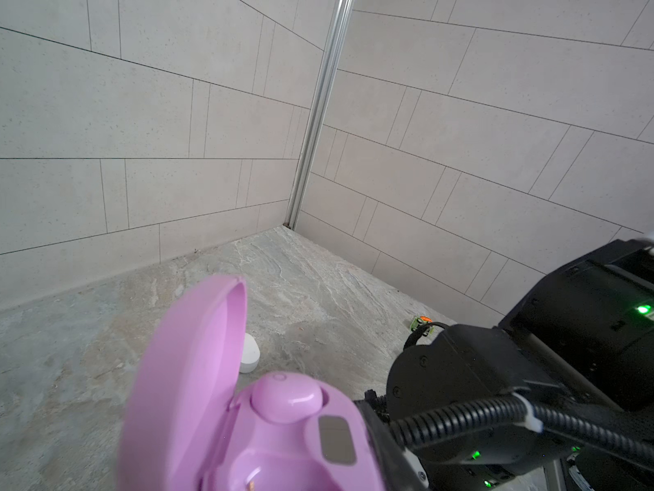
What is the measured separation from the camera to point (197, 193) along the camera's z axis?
595 millimetres

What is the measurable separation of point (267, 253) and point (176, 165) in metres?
0.297

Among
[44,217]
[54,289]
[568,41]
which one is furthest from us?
[568,41]

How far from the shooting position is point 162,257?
0.579 metres

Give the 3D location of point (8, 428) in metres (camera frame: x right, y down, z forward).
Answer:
(-0.314, 0.169, 0.229)

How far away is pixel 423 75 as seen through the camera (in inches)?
27.26

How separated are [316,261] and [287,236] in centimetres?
14.6

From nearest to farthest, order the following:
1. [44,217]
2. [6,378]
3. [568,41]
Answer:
[6,378], [44,217], [568,41]

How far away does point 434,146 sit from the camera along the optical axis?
2.342 ft

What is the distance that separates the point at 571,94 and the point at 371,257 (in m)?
0.527

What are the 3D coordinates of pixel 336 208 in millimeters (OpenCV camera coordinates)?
(23, -109, 885)

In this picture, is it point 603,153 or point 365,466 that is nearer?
point 365,466

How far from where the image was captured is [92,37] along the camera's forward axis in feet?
1.132

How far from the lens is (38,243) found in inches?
14.57

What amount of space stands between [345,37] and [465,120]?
0.374 metres

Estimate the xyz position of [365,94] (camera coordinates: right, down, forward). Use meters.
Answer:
(0.097, -0.376, 0.766)

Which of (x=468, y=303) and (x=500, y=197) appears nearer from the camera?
(x=500, y=197)

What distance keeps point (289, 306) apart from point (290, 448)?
0.500 metres

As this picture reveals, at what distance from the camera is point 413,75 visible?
2.305ft

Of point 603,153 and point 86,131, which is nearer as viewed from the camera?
point 86,131

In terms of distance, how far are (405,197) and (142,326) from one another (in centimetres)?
66.9

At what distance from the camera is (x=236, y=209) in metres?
0.727

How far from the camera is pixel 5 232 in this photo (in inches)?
13.10
